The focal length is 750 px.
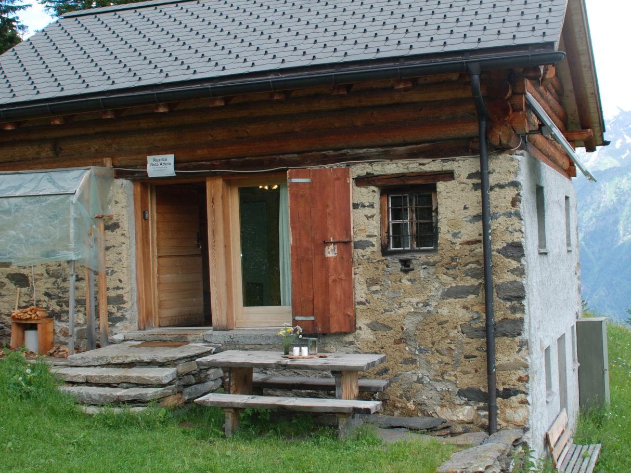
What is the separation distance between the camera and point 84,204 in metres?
8.45

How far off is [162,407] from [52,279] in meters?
2.63

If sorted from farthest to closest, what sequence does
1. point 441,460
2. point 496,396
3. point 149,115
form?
point 149,115 > point 496,396 > point 441,460

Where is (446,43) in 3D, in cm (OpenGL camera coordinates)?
(128, 188, -717)

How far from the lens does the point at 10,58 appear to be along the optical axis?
34.0 feet

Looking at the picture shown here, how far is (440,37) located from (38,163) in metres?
5.05

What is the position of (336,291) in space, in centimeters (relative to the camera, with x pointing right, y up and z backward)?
(22, -56, -767)

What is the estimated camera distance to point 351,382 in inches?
269

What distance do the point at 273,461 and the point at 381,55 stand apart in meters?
3.91

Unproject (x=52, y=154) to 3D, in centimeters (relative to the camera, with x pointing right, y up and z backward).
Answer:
(-313, 98, -913)

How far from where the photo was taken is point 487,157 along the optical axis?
7.09 meters

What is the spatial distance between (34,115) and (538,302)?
5.89 m

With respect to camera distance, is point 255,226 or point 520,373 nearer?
point 520,373

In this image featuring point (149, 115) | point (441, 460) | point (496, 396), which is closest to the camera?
point (441, 460)

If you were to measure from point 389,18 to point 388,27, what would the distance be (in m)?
0.36

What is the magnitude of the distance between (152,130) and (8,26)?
27935mm

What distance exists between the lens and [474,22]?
25.0 feet

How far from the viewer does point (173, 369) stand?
7.63 metres

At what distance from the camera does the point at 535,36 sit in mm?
6751

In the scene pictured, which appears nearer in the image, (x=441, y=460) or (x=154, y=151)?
(x=441, y=460)

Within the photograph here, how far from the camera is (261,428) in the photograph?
7012 mm

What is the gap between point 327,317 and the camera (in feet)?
25.3

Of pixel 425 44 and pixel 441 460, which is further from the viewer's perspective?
pixel 425 44
